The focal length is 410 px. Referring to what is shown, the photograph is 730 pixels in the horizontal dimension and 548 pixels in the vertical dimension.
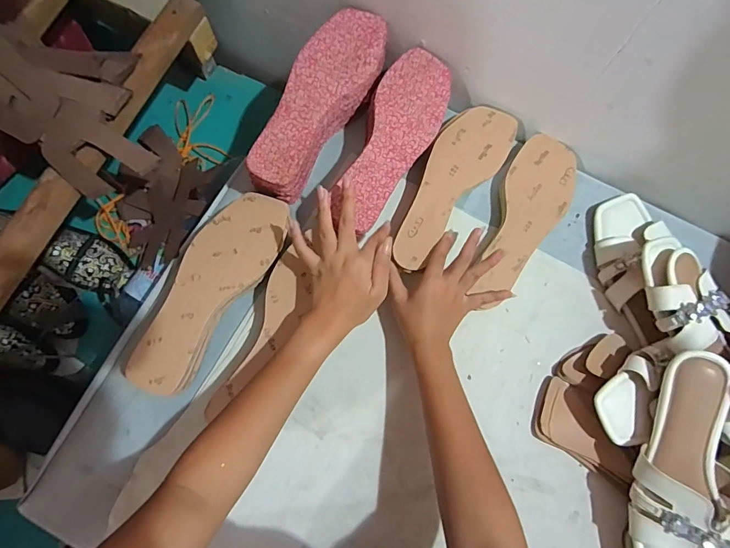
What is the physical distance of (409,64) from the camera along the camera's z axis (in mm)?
502

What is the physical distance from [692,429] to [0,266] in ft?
2.493

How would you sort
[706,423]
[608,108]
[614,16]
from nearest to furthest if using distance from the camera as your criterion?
[614,16], [706,423], [608,108]

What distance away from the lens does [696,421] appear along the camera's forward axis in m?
0.425

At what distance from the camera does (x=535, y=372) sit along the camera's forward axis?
50.5 cm

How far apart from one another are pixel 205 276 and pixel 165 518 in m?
0.236

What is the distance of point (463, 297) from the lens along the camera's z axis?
0.478m

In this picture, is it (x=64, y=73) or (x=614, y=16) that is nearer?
(x=614, y=16)

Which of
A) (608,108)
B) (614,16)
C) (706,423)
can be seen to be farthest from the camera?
(608,108)

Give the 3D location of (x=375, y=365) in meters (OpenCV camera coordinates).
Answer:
(0.012, 0.111, 0.501)

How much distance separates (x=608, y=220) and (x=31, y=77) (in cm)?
70.6

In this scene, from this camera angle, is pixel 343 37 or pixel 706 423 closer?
pixel 706 423

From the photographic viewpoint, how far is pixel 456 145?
52.4 centimetres

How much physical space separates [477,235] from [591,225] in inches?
6.75

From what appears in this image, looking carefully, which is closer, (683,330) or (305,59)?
(683,330)

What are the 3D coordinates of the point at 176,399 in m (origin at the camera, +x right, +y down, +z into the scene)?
(-0.220, 0.146, 0.482)

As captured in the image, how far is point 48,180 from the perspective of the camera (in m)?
0.481

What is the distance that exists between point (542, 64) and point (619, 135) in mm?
131

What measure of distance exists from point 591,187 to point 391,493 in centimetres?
46.4

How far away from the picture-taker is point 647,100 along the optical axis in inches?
16.84

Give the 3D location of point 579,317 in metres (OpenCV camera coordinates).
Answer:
(0.270, 0.055, 0.521)

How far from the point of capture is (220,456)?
35.6 centimetres

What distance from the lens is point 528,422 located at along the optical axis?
1.617ft
